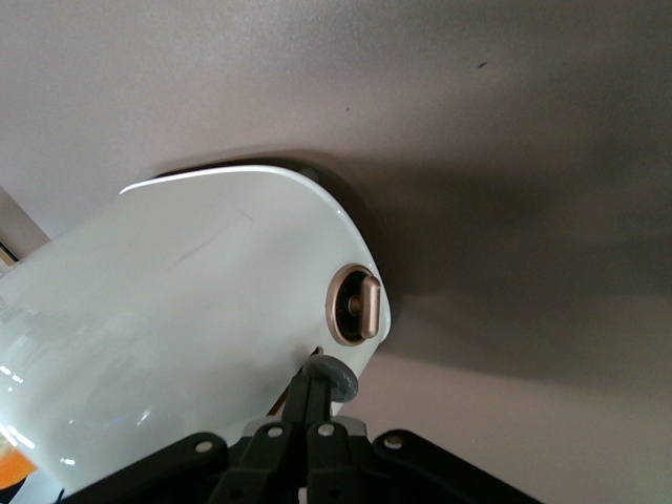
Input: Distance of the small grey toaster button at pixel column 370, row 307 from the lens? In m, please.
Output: The small grey toaster button at pixel column 370, row 307 sits about 0.192 m away.
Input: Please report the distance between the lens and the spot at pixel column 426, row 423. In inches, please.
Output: 12.7 in, roughly.
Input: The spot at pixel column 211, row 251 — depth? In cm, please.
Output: I'd say 16.6 cm.
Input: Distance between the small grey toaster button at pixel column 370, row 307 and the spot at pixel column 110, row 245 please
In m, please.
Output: The distance is about 0.123 m.
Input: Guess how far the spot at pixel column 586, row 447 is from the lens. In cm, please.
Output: Roughly 24.3 cm from the viewpoint.
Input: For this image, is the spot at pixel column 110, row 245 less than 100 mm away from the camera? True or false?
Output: false
